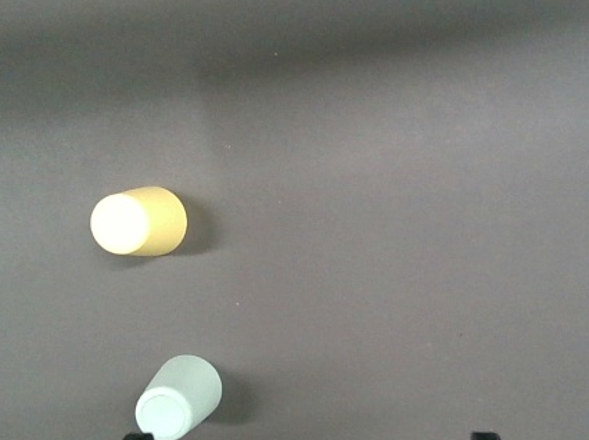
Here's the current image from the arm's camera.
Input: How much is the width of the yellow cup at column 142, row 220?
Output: Best guess: 2.6 inches.
